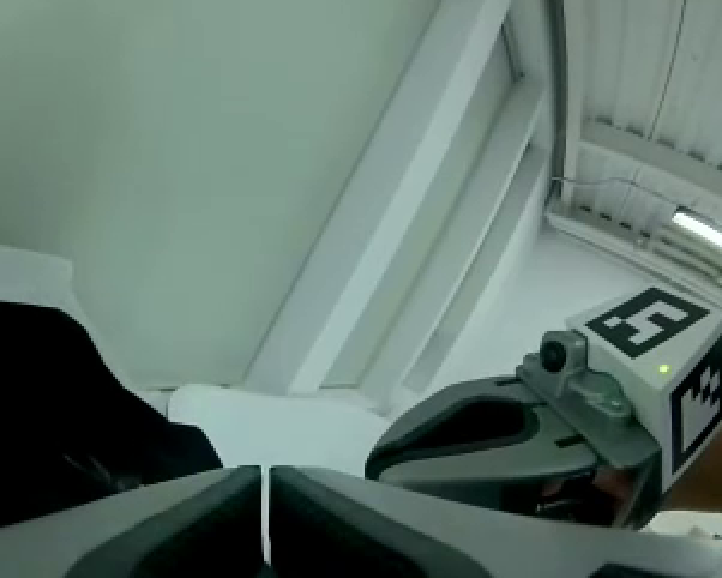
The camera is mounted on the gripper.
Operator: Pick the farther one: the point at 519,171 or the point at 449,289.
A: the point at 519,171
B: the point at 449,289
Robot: A
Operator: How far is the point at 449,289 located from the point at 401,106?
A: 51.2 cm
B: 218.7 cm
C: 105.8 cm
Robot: C
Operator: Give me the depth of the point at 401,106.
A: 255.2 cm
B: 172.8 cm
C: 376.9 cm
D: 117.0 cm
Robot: D
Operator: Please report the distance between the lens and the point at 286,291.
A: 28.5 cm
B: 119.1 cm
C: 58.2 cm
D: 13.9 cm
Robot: B
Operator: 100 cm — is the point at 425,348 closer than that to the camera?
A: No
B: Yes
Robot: A
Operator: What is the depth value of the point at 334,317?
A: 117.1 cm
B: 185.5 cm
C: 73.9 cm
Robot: A
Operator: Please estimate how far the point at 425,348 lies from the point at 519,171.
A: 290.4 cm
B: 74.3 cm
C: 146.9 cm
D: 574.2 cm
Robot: C
